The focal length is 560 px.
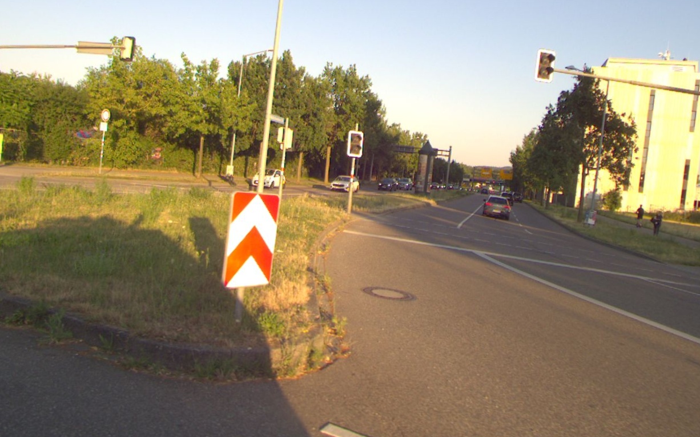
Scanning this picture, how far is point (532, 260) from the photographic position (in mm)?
15331

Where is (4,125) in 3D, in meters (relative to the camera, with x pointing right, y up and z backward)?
(-20.15, 5.20, -32.27)

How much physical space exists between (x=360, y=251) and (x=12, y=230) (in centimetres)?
671

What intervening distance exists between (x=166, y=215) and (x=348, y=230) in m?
6.12

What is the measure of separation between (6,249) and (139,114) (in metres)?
35.8

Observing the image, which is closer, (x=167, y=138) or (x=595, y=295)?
(x=595, y=295)

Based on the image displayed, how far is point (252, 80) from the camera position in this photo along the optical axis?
145 feet

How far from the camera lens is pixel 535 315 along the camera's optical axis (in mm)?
7744

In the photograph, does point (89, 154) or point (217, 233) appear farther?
point (89, 154)

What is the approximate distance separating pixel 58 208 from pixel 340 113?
2264 inches

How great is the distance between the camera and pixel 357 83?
64.9m

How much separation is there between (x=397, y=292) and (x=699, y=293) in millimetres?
8864

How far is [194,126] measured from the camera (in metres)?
36.9

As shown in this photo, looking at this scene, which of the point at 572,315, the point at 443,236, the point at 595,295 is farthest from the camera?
the point at 443,236

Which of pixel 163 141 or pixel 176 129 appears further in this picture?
pixel 163 141

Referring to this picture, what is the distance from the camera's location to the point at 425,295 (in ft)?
26.8

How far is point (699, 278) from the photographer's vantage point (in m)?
17.2

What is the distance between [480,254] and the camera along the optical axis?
1473cm

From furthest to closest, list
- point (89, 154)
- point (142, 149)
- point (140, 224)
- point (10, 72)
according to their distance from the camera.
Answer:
point (142, 149) > point (89, 154) > point (10, 72) > point (140, 224)

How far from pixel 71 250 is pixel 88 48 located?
19.0m

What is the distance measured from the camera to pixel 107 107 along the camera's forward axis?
35430mm

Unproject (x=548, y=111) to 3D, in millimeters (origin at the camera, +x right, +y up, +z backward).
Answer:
(14897, 7727, -42064)

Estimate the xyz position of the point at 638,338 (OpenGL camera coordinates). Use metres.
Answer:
(3.62, -1.44, -7.23)
